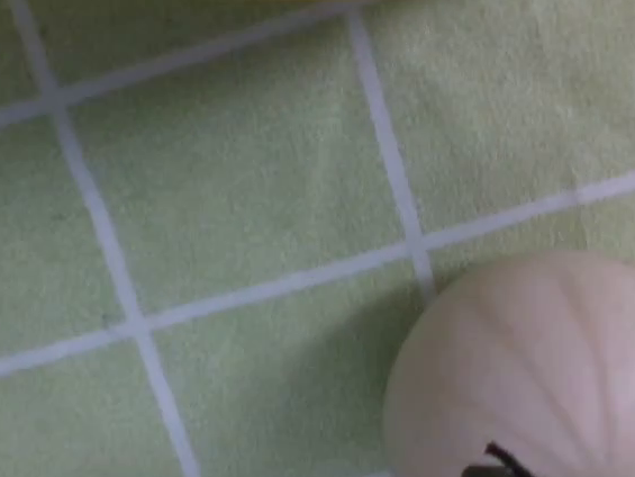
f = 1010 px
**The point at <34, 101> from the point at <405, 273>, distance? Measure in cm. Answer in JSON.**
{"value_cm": 6.7}

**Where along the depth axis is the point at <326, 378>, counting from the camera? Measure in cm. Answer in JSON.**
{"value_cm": 17.4}

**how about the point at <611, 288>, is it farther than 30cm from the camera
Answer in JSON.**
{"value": false}

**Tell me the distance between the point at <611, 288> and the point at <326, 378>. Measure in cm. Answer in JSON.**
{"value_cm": 5.0}

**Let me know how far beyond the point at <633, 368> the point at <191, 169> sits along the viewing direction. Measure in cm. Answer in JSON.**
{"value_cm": 2.5}

